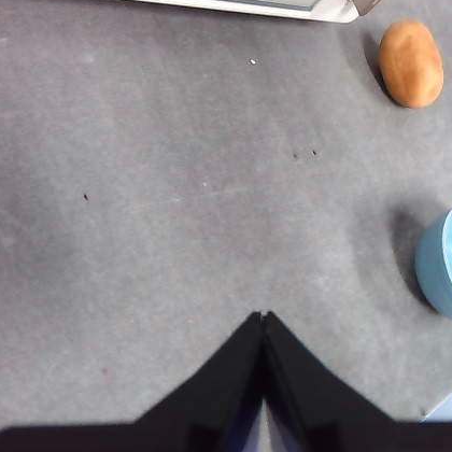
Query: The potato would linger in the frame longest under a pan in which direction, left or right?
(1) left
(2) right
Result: (2)
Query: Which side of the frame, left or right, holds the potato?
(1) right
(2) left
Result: (1)
